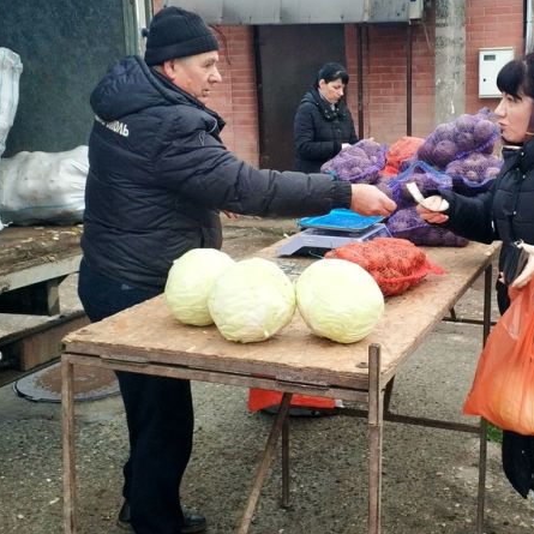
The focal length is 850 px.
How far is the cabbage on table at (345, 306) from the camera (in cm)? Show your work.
Edge pixels: (295, 300), (384, 300)
Physical size ≈ 23.1 cm
Size in pixels = 384 - 295 = 89 px
Distance from the camera = focal length * physical size / size in pixels = 850 * 23.1 / 89 = 220.6 cm
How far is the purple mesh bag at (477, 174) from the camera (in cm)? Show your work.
Edge pixels: (444, 170), (500, 170)
Physical size ≈ 21.6 cm
Size in pixels = 500 - 444 = 56 px
Distance from the camera = focal length * physical size / size in pixels = 850 * 21.6 / 56 = 327.9 cm
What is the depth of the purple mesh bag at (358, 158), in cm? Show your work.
Edge pixels: (322, 165), (385, 165)
Physical size ≈ 26.8 cm
Size in pixels = 385 - 322 = 63 px
Distance from the camera = focal length * physical size / size in pixels = 850 * 26.8 / 63 = 361.6 cm
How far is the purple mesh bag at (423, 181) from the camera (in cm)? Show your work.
Edge pixels: (390, 197), (446, 173)
Physical size ≈ 23.9 cm
Size in pixels = sqrt((446 - 390)^2 + (197 - 173)^2) = 61 px
Distance from the camera = focal length * physical size / size in pixels = 850 * 23.9 / 61 = 333.0 cm
